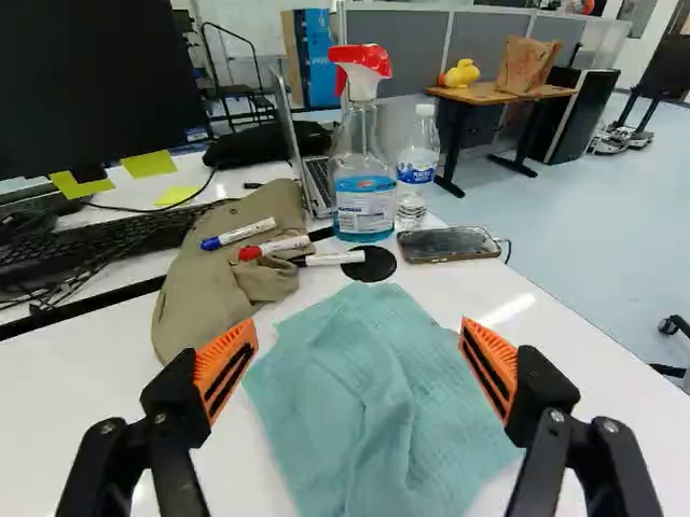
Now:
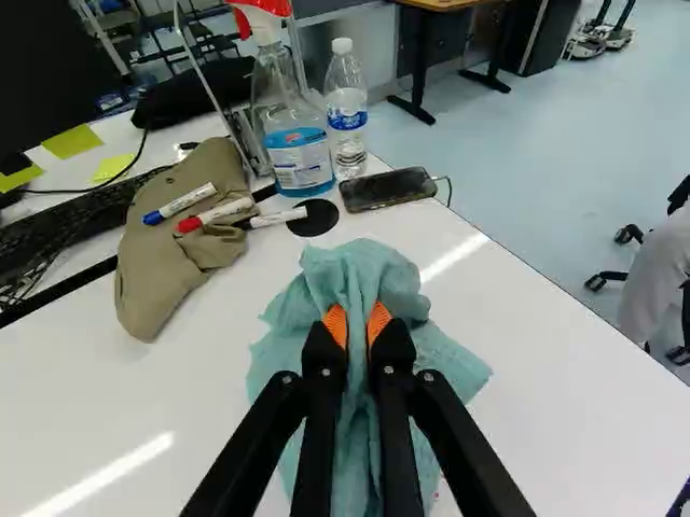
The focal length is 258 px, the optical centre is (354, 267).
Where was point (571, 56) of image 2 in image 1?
[595, 151]
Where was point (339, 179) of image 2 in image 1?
[397, 229]
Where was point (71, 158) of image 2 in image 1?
[142, 179]
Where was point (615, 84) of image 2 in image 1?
[641, 178]
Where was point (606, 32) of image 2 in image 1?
[628, 133]
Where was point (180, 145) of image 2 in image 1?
[244, 185]
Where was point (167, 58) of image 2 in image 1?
[231, 121]
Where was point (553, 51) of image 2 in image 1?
[578, 145]
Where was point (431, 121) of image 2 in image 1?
[461, 194]
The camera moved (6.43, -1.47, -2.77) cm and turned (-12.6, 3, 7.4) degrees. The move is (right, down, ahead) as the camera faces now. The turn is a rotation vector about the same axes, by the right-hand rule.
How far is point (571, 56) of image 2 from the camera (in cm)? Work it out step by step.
In image 1: (595, 151)
Lens distortion: too large to triangulate
Depth by eye ~ 272.0 cm
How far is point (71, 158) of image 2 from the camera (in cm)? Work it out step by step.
In image 1: (142, 179)
Lens distortion: too large to triangulate
Depth by eye ~ 59.6 cm
